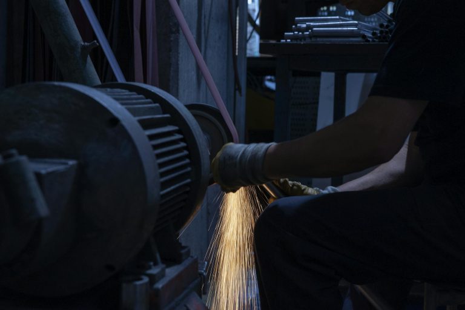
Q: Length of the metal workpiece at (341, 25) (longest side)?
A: 0.30 m
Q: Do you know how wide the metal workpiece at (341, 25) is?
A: 0.03 m
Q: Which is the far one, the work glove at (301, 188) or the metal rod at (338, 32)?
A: the metal rod
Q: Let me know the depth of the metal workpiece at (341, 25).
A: 3.88 m
